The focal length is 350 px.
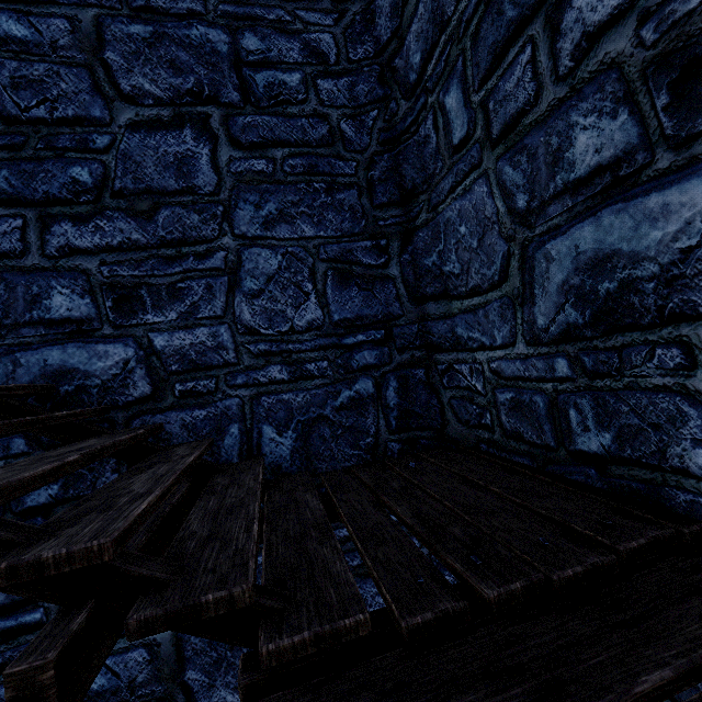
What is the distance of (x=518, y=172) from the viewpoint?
2.07 metres

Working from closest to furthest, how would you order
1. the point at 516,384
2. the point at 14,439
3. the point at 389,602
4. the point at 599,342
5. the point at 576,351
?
the point at 389,602
the point at 599,342
the point at 576,351
the point at 516,384
the point at 14,439

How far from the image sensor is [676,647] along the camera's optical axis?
969mm

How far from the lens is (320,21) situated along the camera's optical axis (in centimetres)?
344

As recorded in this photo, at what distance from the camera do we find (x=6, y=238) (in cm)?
269

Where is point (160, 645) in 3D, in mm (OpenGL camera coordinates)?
(-1462, -2263, -2697)

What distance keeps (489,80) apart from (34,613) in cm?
479

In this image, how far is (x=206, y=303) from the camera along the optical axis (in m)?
2.98

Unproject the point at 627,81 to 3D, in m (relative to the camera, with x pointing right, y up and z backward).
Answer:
(1.13, 1.10, -1.43)

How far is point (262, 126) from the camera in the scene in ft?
10.6

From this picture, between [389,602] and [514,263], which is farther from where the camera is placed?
[514,263]

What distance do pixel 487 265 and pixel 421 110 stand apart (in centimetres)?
161

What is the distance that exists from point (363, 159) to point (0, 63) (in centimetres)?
300

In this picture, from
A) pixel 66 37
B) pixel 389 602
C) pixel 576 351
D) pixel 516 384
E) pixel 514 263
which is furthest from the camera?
pixel 66 37

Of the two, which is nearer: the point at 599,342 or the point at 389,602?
the point at 389,602

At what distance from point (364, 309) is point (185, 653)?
3.13 m

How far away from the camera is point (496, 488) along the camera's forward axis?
203 centimetres

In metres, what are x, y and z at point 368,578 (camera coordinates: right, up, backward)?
(0.15, -2.00, -3.09)

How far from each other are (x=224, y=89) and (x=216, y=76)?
133 millimetres

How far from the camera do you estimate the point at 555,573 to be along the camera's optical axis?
48.4 inches

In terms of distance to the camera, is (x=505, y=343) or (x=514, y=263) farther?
(x=505, y=343)

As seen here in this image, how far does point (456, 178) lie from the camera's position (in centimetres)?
266

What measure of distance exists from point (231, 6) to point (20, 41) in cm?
176
